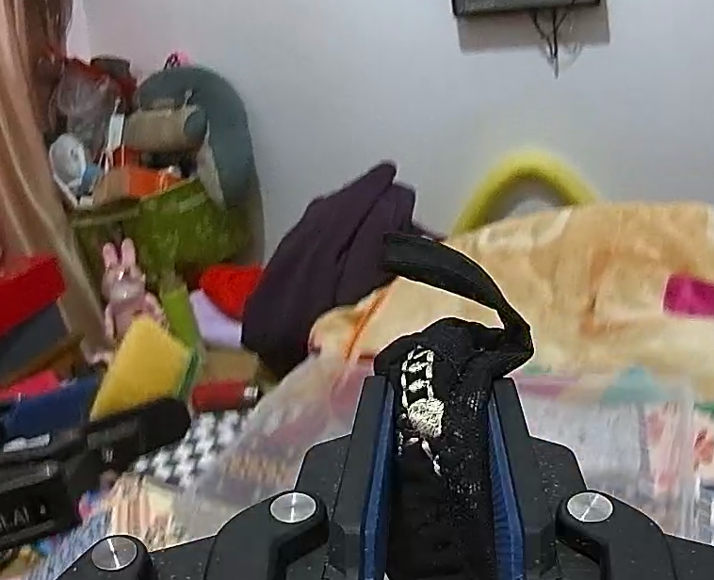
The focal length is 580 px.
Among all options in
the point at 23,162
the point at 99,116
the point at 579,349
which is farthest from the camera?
the point at 99,116

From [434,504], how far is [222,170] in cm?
179.8

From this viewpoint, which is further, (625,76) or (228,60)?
(228,60)

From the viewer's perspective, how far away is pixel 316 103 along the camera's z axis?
1.770 metres

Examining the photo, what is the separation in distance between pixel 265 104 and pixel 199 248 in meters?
0.515

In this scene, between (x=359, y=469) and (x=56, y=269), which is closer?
(x=359, y=469)

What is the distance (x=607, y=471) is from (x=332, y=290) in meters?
0.667

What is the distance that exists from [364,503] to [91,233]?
188.7 centimetres

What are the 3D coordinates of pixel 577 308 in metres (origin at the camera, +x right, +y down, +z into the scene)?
(0.302, 0.027, 0.762)

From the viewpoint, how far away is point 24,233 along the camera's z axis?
171.9 centimetres

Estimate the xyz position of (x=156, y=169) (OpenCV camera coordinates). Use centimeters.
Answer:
(-69.0, -40.0, 187.9)

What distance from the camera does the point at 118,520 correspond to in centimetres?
40.0

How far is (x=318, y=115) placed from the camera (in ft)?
5.855

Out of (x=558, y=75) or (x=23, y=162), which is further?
(x=23, y=162)

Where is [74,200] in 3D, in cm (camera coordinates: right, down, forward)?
(-95.2, -28.4, 177.5)

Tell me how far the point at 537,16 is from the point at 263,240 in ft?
3.958

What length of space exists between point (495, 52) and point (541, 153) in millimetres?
315

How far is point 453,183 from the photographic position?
1697 millimetres

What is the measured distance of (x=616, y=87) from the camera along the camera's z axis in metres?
1.375

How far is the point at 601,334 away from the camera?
2.244ft

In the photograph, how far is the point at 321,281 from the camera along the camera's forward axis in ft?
3.221

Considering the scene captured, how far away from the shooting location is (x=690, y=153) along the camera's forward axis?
53.44 inches

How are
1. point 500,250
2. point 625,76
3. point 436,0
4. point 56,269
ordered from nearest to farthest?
point 500,250 → point 56,269 → point 625,76 → point 436,0
